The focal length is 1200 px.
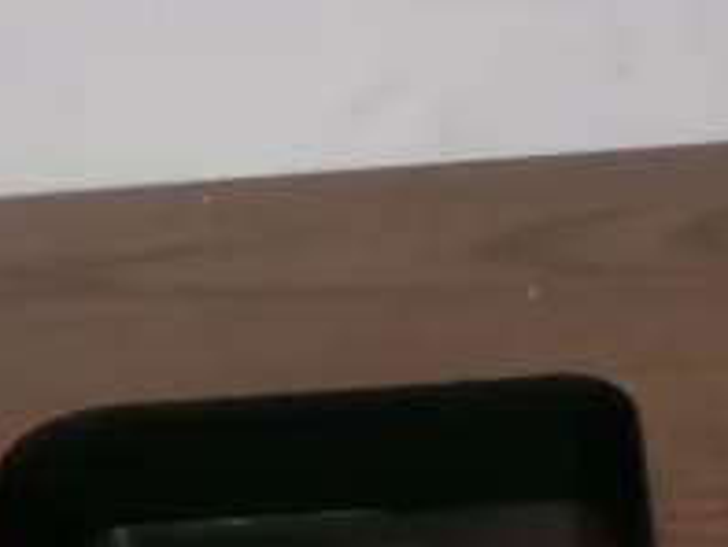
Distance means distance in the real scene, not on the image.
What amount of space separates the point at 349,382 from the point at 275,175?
0.205 m

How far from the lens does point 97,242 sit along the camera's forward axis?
0.600 meters

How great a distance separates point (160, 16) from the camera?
59.4 centimetres

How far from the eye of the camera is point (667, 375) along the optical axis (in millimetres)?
423

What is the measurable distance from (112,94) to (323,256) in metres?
0.149

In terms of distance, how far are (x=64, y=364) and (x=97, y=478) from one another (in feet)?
0.418

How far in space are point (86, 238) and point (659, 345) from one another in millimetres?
295

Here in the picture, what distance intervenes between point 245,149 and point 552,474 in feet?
1.007

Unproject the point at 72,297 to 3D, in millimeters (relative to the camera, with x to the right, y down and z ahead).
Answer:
(-124, 11, 553)

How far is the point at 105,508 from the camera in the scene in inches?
15.23

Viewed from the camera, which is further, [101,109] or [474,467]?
[101,109]

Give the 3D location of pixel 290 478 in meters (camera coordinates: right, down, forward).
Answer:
(-0.021, 0.064, 0.378)

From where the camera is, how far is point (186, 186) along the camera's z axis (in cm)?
64.2

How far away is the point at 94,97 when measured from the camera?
2.039 ft

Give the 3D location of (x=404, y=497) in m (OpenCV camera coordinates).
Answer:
(0.014, 0.070, 0.377)

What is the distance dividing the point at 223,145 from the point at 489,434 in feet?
0.997

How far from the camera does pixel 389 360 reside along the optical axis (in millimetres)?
461

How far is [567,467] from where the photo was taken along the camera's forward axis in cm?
36.3

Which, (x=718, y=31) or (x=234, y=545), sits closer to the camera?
(x=234, y=545)

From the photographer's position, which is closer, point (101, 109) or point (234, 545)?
point (234, 545)

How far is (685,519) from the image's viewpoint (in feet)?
1.161
